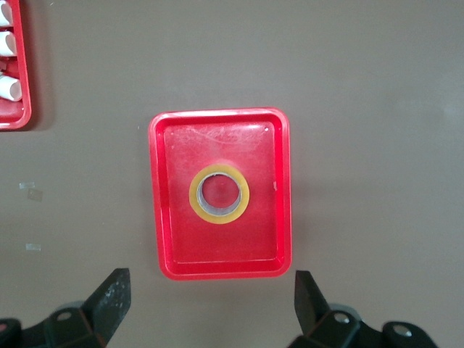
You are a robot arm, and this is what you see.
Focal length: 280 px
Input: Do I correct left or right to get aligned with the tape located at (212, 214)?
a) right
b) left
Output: b) left
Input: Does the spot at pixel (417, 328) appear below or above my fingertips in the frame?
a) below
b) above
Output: a) below
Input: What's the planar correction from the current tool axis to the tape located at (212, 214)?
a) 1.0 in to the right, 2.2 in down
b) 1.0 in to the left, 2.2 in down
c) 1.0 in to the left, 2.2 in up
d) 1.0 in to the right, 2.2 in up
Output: b) 1.0 in to the left, 2.2 in down
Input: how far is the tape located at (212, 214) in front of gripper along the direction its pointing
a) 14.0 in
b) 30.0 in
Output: a) 14.0 in
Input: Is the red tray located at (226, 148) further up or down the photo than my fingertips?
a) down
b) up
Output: b) up
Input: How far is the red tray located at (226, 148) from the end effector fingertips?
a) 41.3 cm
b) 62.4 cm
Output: a) 41.3 cm
